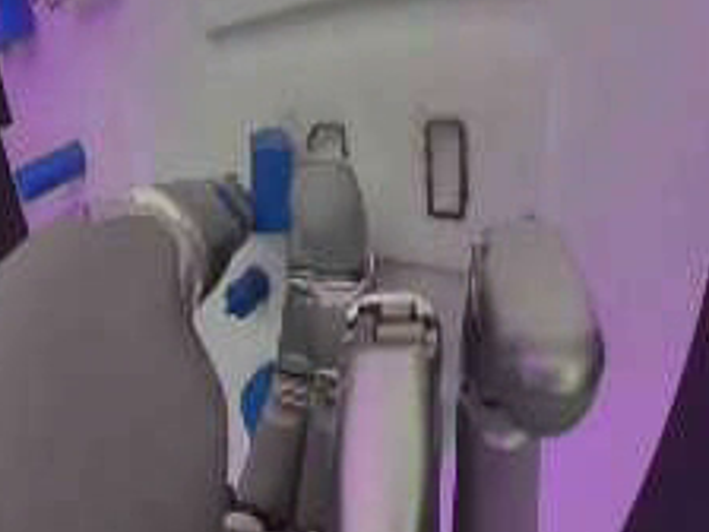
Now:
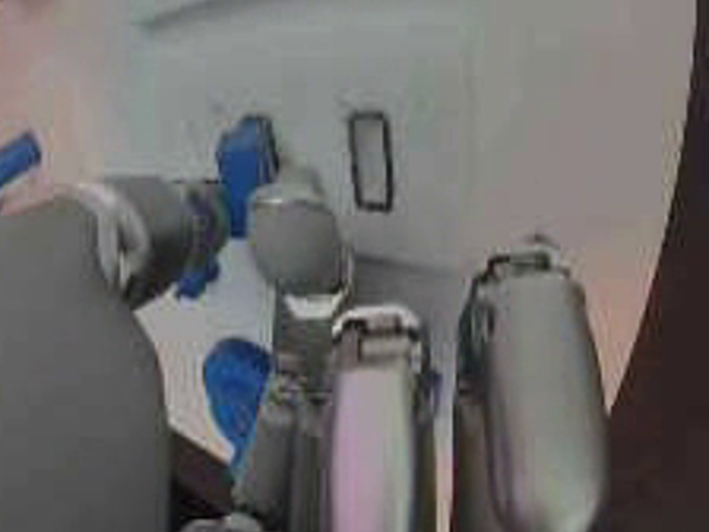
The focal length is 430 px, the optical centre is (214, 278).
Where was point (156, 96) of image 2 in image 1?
[222, 105]
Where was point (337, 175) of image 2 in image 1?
[411, 183]
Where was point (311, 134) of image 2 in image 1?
[385, 141]
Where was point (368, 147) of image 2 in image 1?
[443, 154]
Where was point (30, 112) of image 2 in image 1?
[78, 120]
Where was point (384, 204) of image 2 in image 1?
[457, 212]
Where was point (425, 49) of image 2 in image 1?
[500, 61]
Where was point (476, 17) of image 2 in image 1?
[546, 33]
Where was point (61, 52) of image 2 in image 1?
[120, 60]
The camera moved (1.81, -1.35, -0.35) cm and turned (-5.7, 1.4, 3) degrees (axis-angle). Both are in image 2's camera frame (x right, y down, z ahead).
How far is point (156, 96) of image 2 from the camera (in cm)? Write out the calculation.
Same point in image 1: (222, 105)
Lens distortion: too large to triangulate
Depth: about 15.8 cm
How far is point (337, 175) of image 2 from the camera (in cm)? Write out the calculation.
Same point in image 1: (411, 183)
Lens distortion: too large to triangulate
Depth: about 12.3 cm
